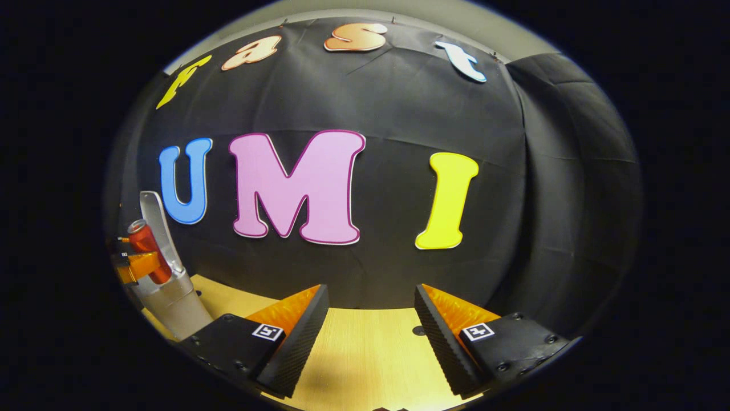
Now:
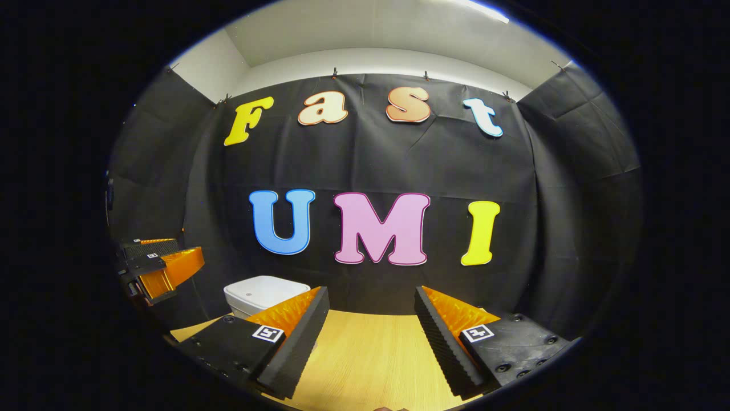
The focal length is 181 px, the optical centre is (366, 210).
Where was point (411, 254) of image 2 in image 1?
[334, 227]
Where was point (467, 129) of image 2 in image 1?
[437, 64]
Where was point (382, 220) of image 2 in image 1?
[288, 172]
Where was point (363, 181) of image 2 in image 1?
[268, 117]
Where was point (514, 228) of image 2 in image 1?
[495, 202]
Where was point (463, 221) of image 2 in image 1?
[420, 181]
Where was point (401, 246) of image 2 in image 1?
[318, 213]
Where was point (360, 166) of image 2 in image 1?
[268, 99]
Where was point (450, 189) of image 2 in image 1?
[401, 130]
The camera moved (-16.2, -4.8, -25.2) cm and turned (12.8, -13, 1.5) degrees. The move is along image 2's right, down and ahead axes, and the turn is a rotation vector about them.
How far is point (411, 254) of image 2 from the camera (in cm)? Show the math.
In image 1: (334, 227)
Lens distortion: too large to triangulate
Estimated depth: about 73.0 cm
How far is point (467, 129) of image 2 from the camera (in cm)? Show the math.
In image 1: (437, 64)
Lens distortion: too large to triangulate
Estimated depth: about 71.8 cm
